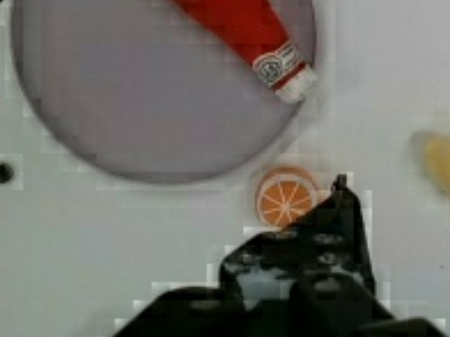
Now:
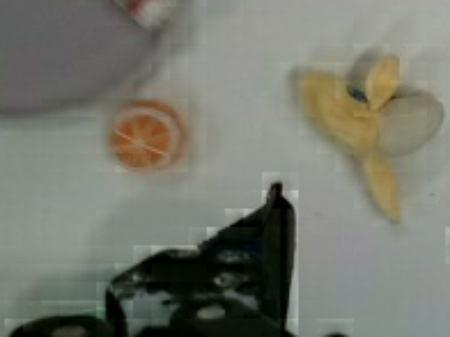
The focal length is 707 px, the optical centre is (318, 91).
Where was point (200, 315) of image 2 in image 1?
on the gripper
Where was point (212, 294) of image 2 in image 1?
on the gripper
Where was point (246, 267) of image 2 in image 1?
on the gripper
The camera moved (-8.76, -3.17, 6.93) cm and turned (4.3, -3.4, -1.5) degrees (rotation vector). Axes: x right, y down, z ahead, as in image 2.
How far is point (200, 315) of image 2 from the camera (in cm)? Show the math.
In image 1: it moves with the camera, so can't triangulate
Estimated depth ≈ 10.1 cm
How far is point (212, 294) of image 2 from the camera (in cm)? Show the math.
In image 1: it moves with the camera, so can't triangulate
Estimated depth ≈ 11.0 cm
